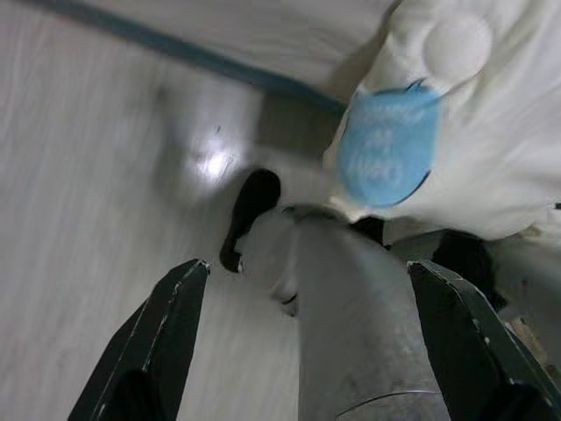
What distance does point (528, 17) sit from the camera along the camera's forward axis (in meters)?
0.193

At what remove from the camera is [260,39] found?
26.9 centimetres

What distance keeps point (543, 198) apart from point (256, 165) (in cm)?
45.5

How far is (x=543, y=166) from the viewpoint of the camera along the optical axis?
230 mm

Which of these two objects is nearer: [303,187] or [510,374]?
[510,374]

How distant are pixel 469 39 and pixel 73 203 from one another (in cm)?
60.6

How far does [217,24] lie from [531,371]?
279 mm

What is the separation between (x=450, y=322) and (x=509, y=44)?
183 millimetres

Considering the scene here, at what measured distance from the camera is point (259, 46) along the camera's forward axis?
278 millimetres

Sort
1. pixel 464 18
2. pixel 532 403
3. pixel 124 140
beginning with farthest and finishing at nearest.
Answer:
pixel 124 140 → pixel 464 18 → pixel 532 403

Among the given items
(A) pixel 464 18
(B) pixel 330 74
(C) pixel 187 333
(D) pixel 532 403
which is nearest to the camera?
(D) pixel 532 403

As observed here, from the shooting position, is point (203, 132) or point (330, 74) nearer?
point (330, 74)

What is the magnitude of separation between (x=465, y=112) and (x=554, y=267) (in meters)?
0.216

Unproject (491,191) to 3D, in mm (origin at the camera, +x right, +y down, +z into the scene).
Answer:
(141, -13, 236)

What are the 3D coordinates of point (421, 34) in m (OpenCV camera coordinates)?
(0.083, -0.105, 0.209)

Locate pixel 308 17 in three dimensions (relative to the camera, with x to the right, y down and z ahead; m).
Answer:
(0.018, -0.126, 0.230)

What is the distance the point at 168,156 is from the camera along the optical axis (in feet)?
1.976

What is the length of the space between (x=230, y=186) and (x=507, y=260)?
436 mm

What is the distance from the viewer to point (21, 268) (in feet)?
1.923

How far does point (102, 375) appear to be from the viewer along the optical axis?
0.067 metres

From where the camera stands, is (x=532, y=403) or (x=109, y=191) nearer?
(x=532, y=403)

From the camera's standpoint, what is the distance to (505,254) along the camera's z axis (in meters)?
0.359

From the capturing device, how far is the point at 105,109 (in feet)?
1.862
